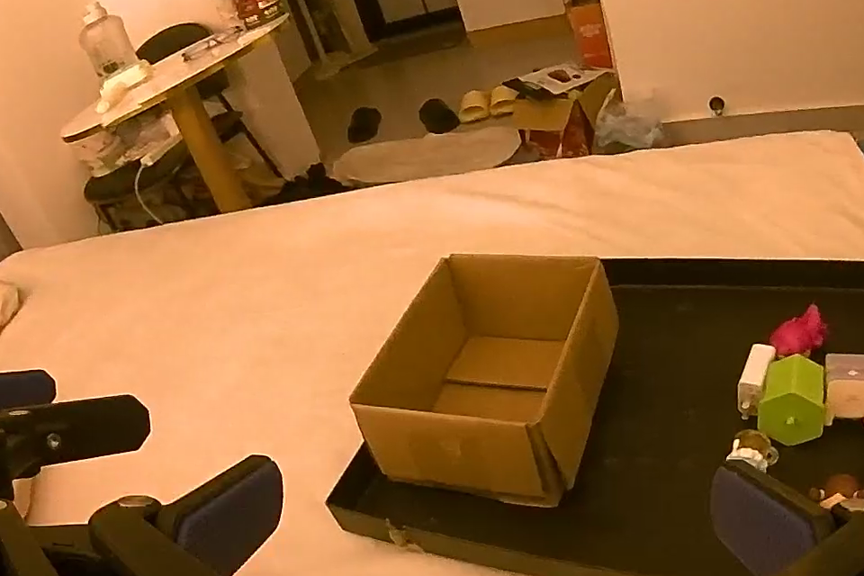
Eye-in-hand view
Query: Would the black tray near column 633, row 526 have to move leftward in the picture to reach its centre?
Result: yes
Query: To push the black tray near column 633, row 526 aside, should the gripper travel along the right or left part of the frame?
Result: right
